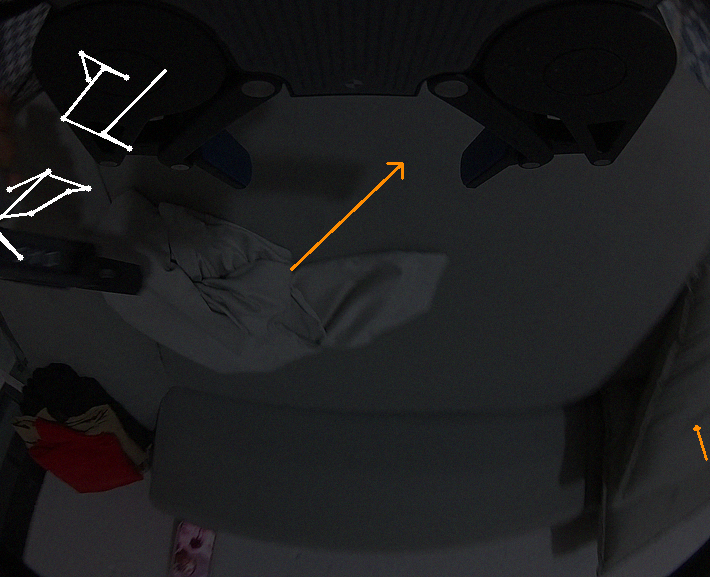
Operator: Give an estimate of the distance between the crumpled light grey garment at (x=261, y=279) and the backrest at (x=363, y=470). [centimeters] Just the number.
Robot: 36.5
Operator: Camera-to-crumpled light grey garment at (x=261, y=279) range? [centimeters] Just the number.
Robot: 30.6
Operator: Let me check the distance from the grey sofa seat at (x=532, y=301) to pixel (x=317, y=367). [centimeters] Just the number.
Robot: 27.5
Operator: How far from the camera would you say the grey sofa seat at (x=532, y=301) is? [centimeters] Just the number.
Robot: 33.1
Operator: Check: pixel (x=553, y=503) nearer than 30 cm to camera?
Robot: no
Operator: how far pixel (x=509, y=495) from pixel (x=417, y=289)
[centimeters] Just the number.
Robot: 45.6
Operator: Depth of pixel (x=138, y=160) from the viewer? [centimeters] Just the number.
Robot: 24.9
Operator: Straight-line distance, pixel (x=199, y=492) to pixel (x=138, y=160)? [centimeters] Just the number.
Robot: 50.3
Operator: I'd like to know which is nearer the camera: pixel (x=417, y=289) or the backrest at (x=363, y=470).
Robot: pixel (x=417, y=289)
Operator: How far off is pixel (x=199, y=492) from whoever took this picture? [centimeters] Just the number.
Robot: 41.2
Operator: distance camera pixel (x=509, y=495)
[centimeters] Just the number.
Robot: 43.1
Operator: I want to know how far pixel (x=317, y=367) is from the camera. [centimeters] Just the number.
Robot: 41.3
